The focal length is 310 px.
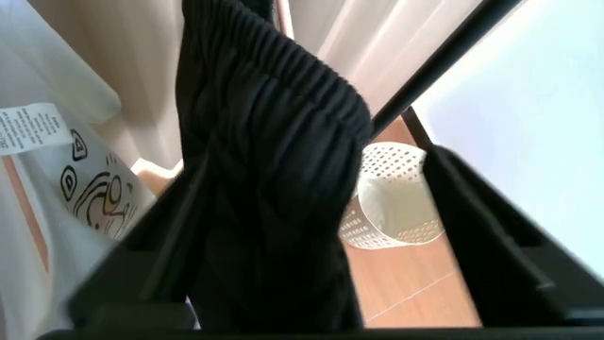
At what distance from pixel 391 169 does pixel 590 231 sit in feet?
2.171

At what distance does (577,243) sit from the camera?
3.291 feet

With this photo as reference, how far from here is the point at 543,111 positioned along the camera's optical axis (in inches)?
38.62

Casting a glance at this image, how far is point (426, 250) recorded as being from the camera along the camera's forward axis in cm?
137.0

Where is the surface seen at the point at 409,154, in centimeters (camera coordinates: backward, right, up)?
(-119.6, 43.1, 6.7)

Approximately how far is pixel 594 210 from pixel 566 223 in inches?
3.75

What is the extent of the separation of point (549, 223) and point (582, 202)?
136 mm

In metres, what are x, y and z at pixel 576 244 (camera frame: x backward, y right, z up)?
(-1.007, 0.928, -0.244)

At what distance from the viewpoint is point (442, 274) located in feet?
4.390

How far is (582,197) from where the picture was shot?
3.128 feet

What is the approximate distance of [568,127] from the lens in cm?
93.2

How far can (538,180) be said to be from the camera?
3.463 feet

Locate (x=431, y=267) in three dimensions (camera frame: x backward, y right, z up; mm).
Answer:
(-1340, 585, -427)

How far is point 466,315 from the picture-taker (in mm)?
1271

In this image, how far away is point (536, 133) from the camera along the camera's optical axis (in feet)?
3.342
